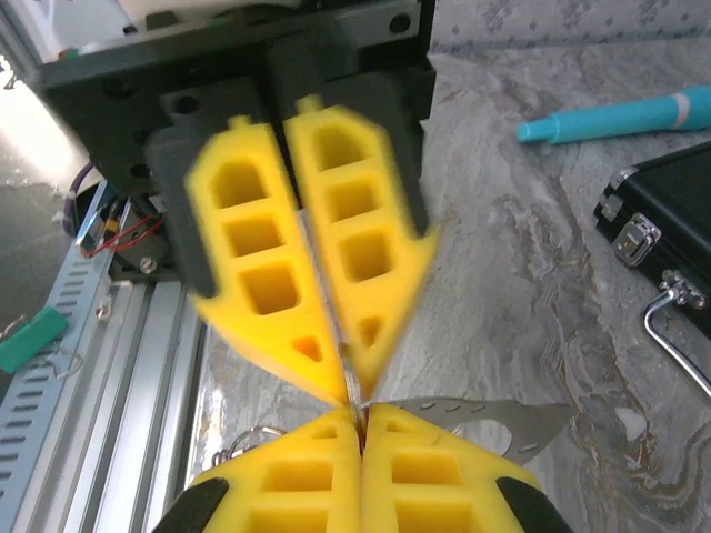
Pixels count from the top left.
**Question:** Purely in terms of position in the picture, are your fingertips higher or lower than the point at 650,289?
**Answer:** Lower.

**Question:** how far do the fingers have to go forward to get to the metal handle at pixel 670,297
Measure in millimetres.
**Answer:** 206

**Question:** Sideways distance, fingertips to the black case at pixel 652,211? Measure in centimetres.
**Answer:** right 22.5

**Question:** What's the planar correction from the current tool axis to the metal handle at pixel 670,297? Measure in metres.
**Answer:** right 0.230, down 0.083

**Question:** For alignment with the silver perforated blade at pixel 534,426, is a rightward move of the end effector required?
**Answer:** Yes.

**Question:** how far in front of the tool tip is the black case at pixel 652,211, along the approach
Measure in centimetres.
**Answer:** 24.4

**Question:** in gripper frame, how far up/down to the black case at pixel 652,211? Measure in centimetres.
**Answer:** down 2.9

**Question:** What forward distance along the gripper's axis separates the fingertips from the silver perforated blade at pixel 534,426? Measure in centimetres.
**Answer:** 14.3

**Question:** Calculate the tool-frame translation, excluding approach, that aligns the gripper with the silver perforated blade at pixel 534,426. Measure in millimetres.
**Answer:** right 117, down 146

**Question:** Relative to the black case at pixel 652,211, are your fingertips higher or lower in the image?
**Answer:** Lower.

